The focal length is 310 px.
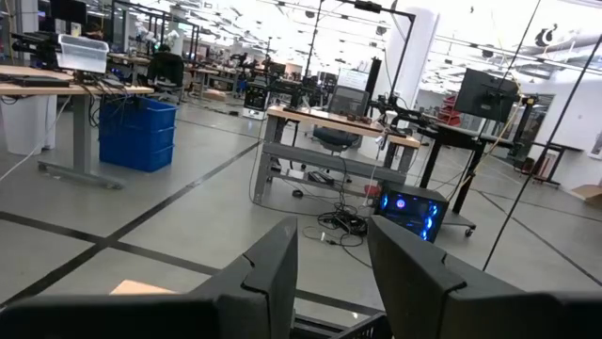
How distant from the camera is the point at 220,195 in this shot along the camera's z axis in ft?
8.743

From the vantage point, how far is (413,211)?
7.600 feet

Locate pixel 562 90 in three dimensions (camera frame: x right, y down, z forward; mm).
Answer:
(3978, -1256, 4633)

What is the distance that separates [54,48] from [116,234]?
1309 mm

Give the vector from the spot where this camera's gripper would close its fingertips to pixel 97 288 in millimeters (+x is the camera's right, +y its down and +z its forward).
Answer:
(-966, 518, 1287)

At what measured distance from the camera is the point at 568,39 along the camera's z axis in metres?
4.268

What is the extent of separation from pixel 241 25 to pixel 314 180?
10.268 feet

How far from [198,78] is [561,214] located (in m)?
6.038

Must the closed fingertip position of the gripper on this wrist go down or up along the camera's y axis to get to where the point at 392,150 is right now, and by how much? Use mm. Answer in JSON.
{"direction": "up", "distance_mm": 206}

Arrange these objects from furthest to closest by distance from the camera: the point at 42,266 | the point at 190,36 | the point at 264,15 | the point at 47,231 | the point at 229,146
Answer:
the point at 190,36
the point at 264,15
the point at 229,146
the point at 47,231
the point at 42,266

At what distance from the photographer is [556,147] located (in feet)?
17.503

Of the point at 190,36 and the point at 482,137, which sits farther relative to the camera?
the point at 190,36

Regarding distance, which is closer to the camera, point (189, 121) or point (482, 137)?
point (482, 137)

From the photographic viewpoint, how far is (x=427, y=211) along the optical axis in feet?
7.567

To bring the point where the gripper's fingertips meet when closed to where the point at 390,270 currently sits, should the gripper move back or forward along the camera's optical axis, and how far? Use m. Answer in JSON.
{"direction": "back", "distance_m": 0.026}

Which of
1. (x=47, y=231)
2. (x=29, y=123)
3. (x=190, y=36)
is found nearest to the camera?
(x=47, y=231)

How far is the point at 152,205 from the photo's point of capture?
2.239m

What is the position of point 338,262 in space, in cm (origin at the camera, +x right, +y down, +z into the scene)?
(23.3, 60.3, 204.9)

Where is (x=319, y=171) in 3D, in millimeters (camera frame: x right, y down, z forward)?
(163, -7, 3136)

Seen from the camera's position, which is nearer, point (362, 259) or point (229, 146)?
point (362, 259)

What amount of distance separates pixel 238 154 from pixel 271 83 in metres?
1.465

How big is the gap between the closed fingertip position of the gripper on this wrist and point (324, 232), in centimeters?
235.0

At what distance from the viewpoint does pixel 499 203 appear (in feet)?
13.665

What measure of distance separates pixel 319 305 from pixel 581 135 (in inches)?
229.61

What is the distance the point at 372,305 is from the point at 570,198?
5413mm

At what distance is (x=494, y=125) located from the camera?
2.508 m

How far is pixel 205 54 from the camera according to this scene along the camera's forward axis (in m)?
4.947
